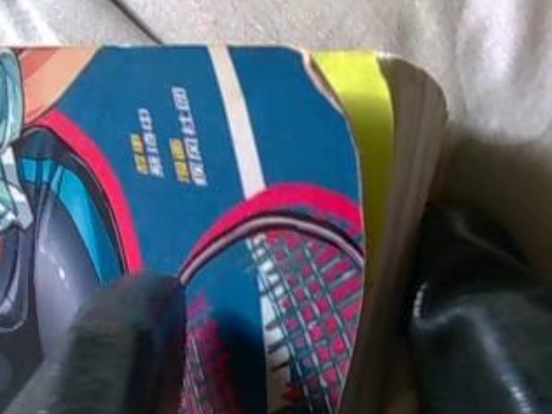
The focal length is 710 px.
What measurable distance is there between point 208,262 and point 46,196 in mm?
51

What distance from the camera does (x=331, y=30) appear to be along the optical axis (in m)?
0.113

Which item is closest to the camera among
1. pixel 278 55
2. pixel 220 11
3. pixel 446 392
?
pixel 446 392

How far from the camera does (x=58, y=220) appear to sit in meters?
0.137

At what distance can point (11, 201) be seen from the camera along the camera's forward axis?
0.494 ft

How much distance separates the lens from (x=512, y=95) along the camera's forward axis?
9.2 cm

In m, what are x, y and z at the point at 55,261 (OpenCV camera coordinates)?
(-0.043, 0.011, 0.136)

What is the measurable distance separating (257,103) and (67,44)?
7.2 cm

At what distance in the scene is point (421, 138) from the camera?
0.310 ft

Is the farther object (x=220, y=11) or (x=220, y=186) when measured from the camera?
(x=220, y=11)

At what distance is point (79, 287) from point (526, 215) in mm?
80

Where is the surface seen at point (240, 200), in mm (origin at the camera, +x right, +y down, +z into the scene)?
(-5, -1, 104)

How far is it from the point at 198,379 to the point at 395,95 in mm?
51

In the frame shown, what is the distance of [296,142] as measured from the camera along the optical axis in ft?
0.318

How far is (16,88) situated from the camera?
0.507ft

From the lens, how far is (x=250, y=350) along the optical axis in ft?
0.327

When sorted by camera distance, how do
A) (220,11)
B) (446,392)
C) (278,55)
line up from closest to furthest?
(446,392)
(278,55)
(220,11)

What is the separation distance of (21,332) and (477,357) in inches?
3.97

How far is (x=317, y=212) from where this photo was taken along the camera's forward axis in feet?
0.306

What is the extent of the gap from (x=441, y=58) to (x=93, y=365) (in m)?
0.065

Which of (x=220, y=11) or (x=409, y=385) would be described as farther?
(x=220, y=11)

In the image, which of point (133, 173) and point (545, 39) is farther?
point (133, 173)

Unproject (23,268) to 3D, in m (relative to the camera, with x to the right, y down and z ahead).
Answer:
(-0.052, 0.013, 0.144)
